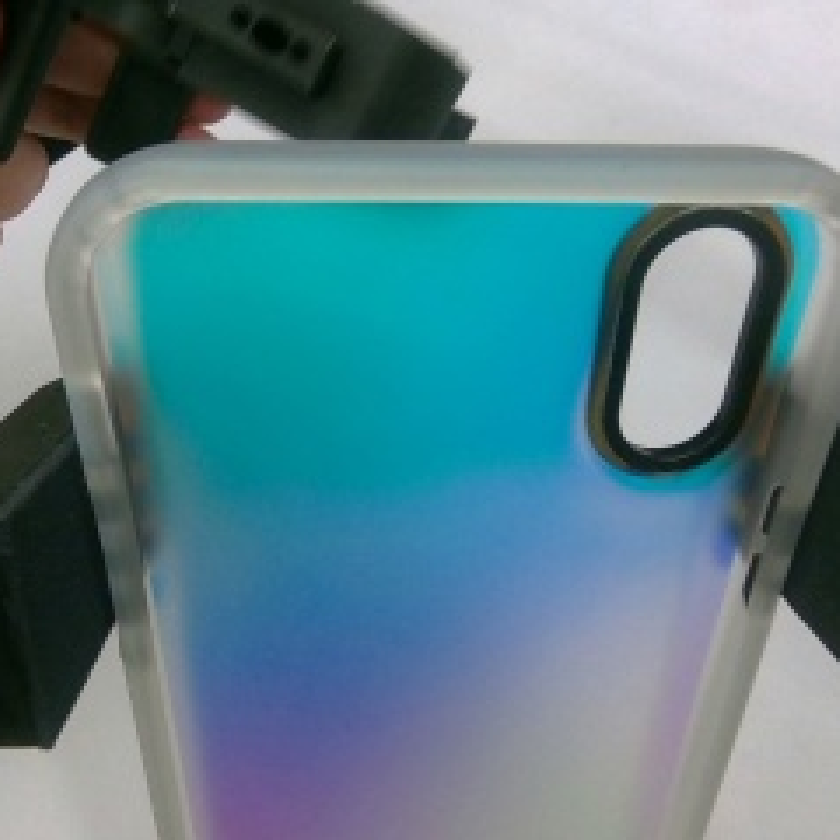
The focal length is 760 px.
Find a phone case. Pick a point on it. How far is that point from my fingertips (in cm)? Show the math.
Where the fingertips would meet: at (447, 463), depth ≈ 11.2 cm
Phone case: at (446, 582), depth ≈ 8.0 cm
Forward = object depth - fingertip depth = 8.0 - 11.2 = -3.2 cm
Right of the fingertips ≈ -0.3 cm
Down from the fingertips ≈ 1.1 cm
Distance = √(forward² + right² + down²) = √((-3.2)² + (-0.3)² + 1.1²) = 3.4 cm
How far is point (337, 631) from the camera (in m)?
0.08
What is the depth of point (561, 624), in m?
0.08
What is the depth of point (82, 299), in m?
0.07
